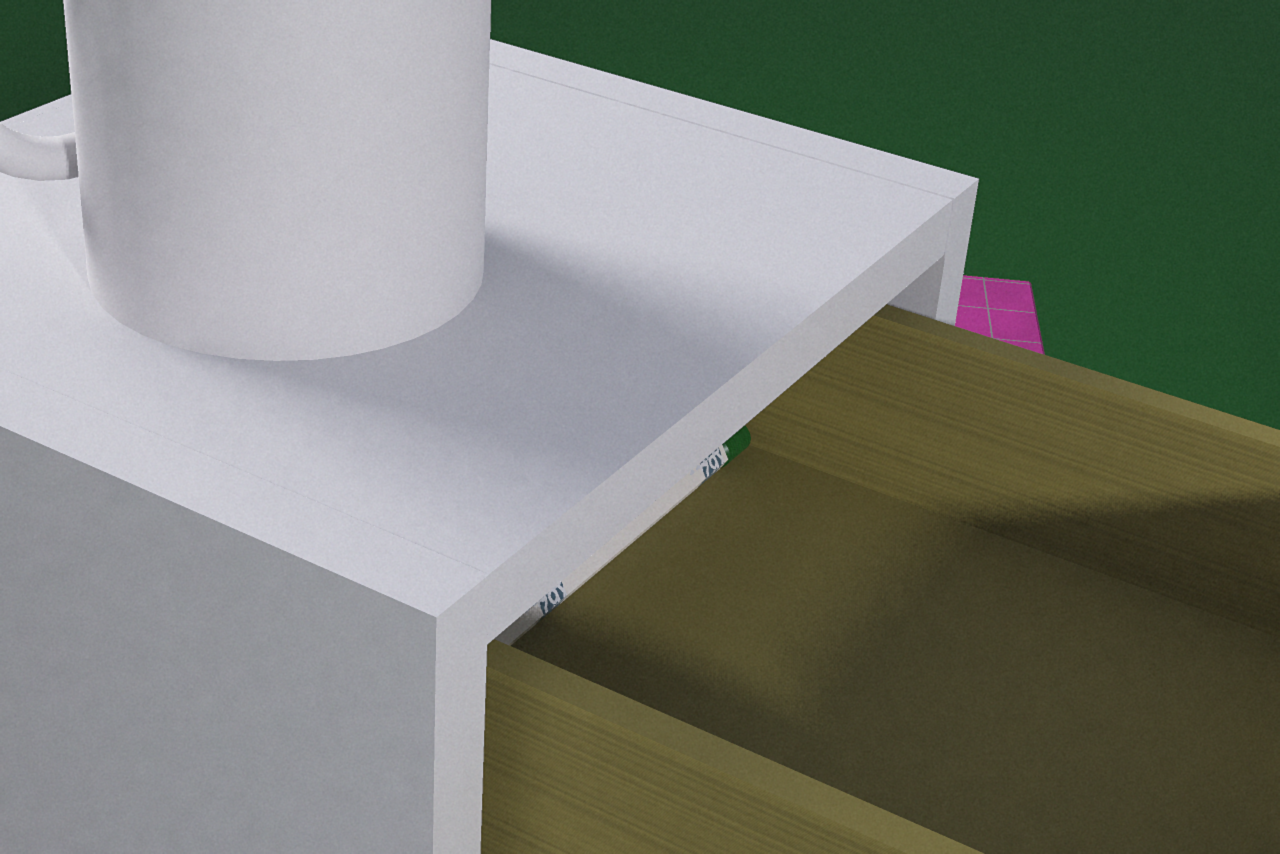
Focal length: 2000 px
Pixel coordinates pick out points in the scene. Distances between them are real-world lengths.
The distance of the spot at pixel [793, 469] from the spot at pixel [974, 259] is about 281.6 centimeters.
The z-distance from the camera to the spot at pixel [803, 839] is 36.2 centimeters.
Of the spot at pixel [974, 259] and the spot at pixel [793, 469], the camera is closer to the spot at pixel [793, 469].
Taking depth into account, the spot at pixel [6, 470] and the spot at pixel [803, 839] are 17.3 centimeters apart.
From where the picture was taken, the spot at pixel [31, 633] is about 41.9 centimeters away.
